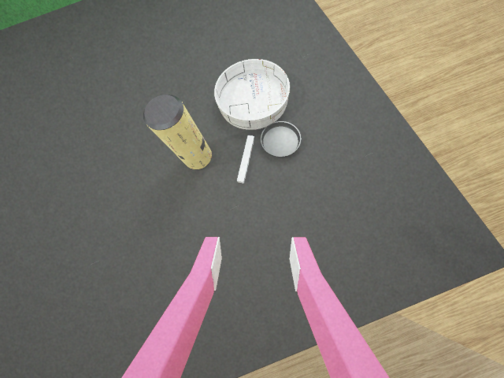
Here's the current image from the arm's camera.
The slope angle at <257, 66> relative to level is 87 deg.
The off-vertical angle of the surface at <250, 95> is 90 deg.
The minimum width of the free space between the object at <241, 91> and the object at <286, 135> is 5 millimeters.
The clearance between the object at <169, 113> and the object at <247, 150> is 58 millimeters.
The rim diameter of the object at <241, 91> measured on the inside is 136 millimeters.
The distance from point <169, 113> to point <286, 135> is 207 millimeters.
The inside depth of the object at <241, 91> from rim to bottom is 29 millimeters.
